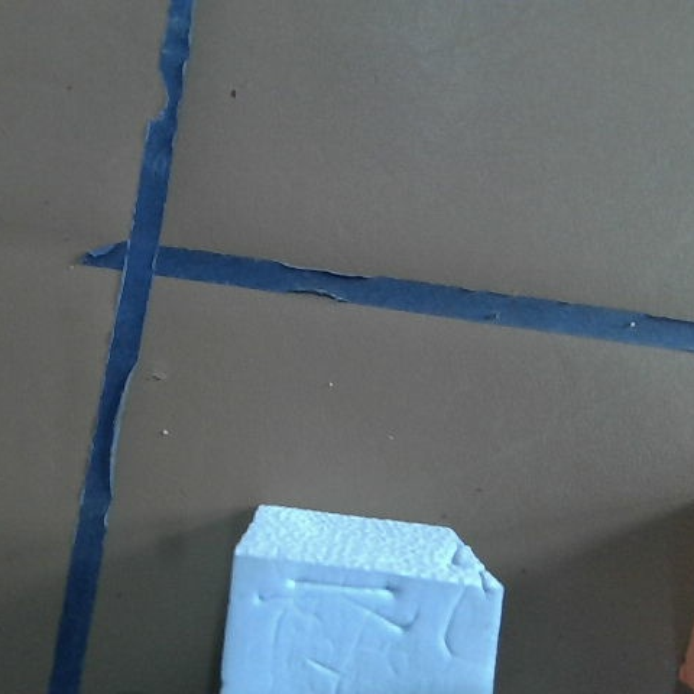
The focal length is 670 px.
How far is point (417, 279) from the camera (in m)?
0.210
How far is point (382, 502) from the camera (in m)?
0.206
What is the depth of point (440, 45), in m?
0.214
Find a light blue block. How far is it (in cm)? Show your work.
Pixel: (349, 603)
Edge pixels: (230, 597), (498, 626)
Size in pixels = sqrt((498 - 230)**2 + (626 - 597)**2) = 270 px
True size ~ 5.7 cm
Distance from the camera = focal length * true size / size in pixels = 670 * 5.7 / 270 = 14.1 cm
